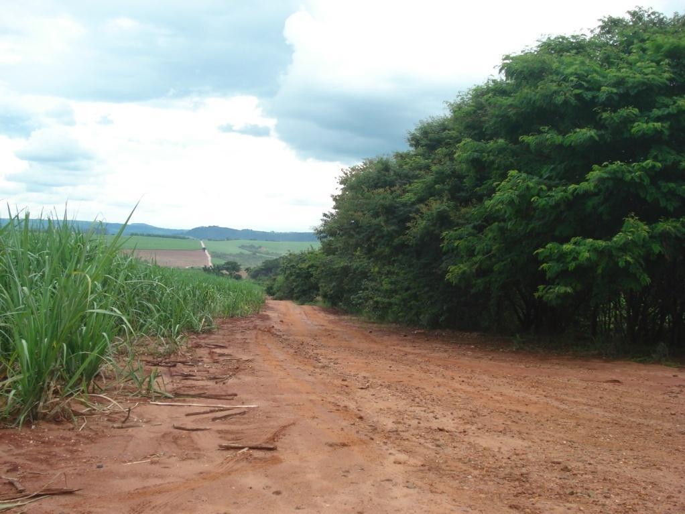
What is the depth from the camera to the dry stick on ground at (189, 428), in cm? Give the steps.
Edge pixels: (172, 426), (209, 429)
True size parallel to the image plane ≈ 31.9 cm
Size in the image = √((209 - 172)² + (429 - 426)²) = 37 px
Focal length ≈ 630 px
Distance = focal length × true size / size in the image = 630 × 31.9 / 37 = 543.2 cm
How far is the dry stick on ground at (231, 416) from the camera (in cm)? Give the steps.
Edge pixels: (211, 420), (247, 411)
True size parallel to the image plane ≈ 34.4 cm
Size in the image = √((247 - 211)² + (420 - 411)²) = 37 px
Distance = focal length × true size / size in the image = 630 × 34.4 / 37 = 585.7 cm
